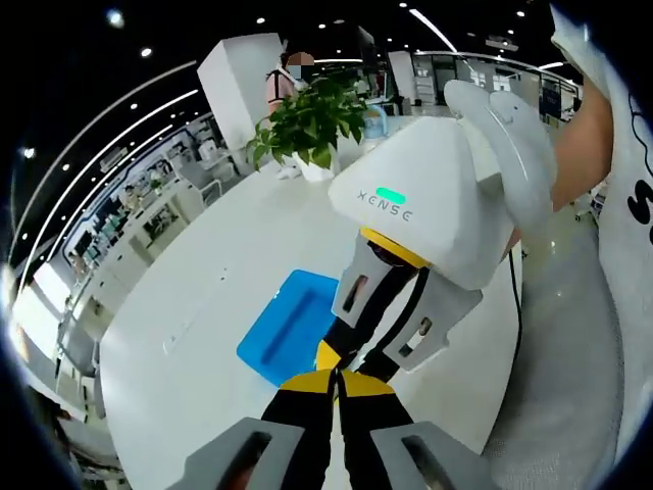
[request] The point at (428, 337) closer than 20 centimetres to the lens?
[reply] Yep.
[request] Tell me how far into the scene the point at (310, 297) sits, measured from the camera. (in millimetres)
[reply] About 377 millimetres.
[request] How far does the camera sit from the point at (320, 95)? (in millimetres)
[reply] About 490 millimetres.
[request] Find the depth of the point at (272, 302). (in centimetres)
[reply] About 32.9 centimetres.
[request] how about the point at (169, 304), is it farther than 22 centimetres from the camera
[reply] Yep.
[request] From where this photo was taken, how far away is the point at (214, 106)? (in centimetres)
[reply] About 220.3 centimetres.
